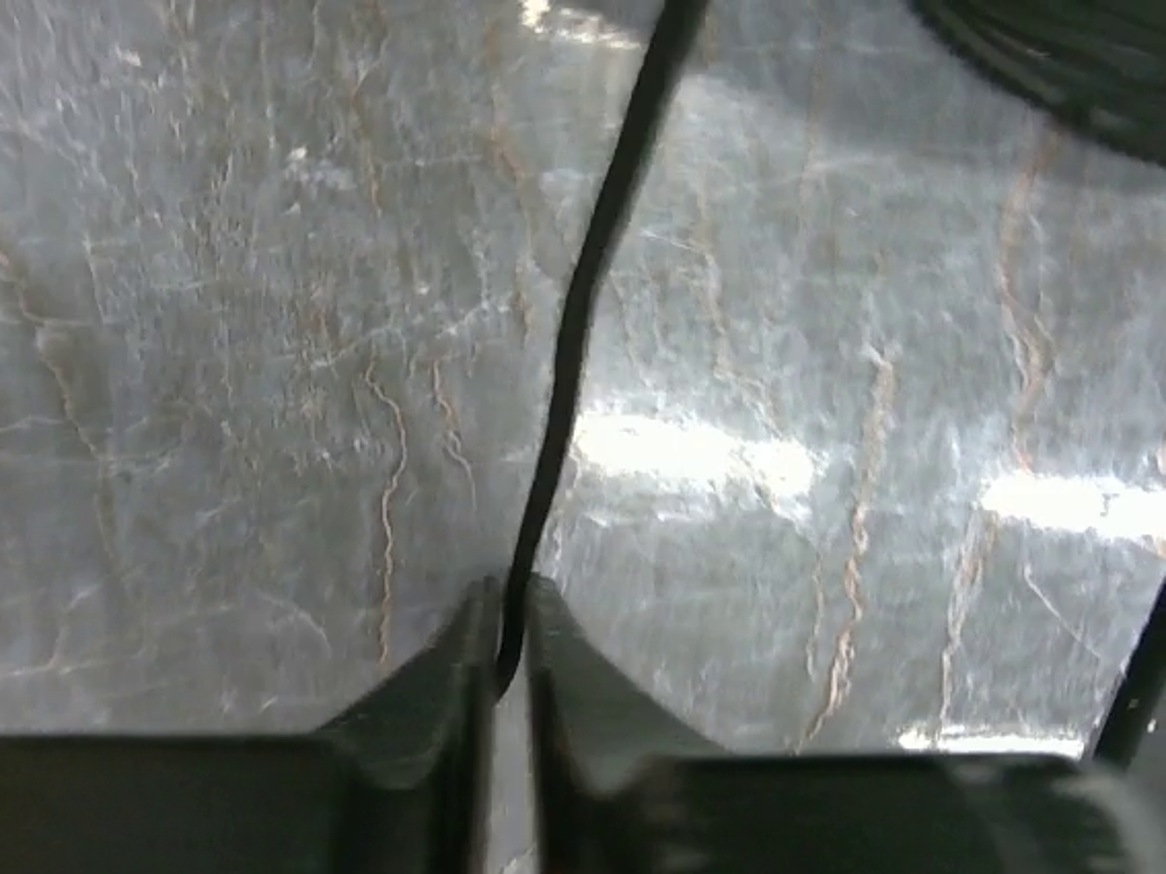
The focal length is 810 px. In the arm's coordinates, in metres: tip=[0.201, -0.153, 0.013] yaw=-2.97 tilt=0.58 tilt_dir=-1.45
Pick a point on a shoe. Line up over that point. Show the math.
Shoe: at (1086, 60)
Going straight down, the gripper lands at: (510, 585)
Offset right in the image ≈ 0.085 m
Offset up in the image ≈ 0.087 m
Image right, in the arm's axes = (cos(yaw), sin(yaw)) = (cos(-2.97), sin(-2.97)) = (-0.985, -0.171)
Image up, in the arm's axes = (-sin(yaw), cos(yaw)) = (0.171, -0.985)
Move = offset right × image right + offset up × image up = 0.085 × (-0.985, -0.171) + 0.087 × (0.171, -0.985) = (-0.069, -0.100) m
New position = tip + move = (0.201, -0.153) + (-0.069, -0.100) = (0.132, -0.253) m
Length of the move = √((-0.069)² + (-0.100)²) = 0.121 m
Lined up already (within 0.02 m)? 0.121 ≥ 0.02, so no
